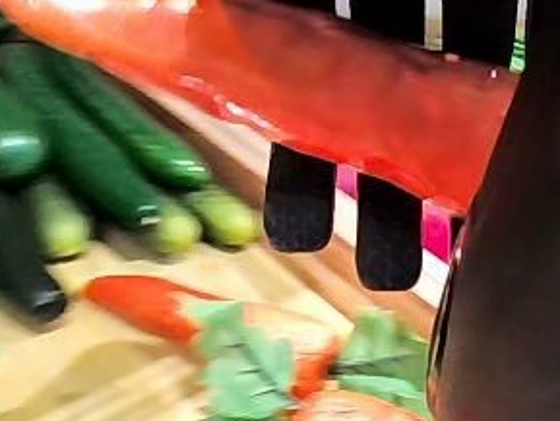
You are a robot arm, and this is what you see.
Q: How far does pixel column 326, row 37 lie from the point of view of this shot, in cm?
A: approximately 9.5 centimeters
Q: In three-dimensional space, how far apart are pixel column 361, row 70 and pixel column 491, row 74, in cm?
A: approximately 2.1 centimeters
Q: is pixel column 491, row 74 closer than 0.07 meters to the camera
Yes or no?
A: no
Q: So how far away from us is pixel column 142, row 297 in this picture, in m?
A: approximately 0.335 meters
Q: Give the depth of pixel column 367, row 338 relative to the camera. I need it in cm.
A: approximately 29.2 centimeters
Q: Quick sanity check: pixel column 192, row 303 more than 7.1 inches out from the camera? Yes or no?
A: yes
